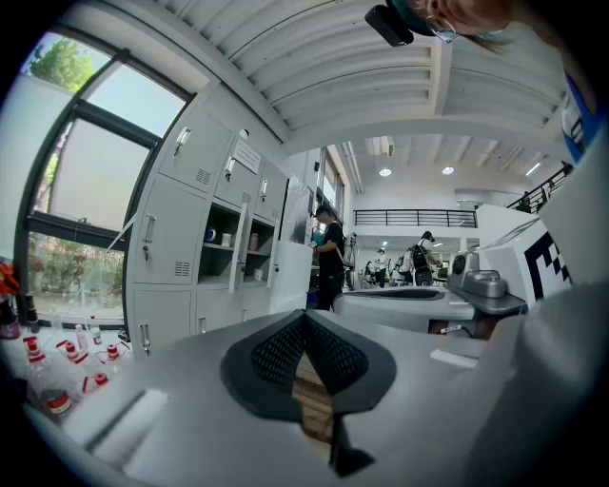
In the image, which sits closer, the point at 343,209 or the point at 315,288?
the point at 315,288

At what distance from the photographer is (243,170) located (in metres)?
0.816

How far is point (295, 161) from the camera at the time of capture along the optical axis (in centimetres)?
219.8

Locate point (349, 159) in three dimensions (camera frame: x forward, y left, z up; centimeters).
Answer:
(494.2, -171.0, 315.1)

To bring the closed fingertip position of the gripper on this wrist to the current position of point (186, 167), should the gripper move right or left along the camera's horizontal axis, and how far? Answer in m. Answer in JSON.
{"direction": "left", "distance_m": 0.564}

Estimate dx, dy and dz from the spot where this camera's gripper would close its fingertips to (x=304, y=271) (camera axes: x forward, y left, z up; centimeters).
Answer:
(133.4, 1.8, -25.6)

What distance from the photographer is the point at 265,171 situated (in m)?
0.993

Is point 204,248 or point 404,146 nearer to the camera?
point 204,248

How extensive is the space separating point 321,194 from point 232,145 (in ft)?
9.902

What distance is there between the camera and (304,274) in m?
1.457

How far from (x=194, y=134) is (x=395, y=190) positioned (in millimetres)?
7395

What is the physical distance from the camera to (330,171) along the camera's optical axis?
477.9 centimetres

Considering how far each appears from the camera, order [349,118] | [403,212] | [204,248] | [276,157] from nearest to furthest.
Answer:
[204,248], [349,118], [276,157], [403,212]

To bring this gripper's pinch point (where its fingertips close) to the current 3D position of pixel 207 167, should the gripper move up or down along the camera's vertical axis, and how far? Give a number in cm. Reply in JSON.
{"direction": "up", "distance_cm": 43.4}

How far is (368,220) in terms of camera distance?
20.728 feet

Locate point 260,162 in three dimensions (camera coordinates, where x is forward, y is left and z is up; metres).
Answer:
(0.932, 0.321, 0.570)

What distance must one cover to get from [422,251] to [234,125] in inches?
141.27

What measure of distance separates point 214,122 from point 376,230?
664.3 cm

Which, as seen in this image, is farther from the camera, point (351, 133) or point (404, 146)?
point (404, 146)

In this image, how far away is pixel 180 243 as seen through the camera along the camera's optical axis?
0.527m

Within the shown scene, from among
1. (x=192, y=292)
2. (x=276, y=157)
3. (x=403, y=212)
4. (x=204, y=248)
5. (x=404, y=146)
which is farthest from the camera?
(x=403, y=212)

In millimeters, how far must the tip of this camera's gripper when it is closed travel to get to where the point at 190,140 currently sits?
879

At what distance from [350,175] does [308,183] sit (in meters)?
4.133

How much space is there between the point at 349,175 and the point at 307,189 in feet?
16.753

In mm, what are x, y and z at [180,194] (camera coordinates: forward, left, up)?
(510, 561, 211)

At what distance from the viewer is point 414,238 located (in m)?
5.364

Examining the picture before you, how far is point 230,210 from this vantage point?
773 mm
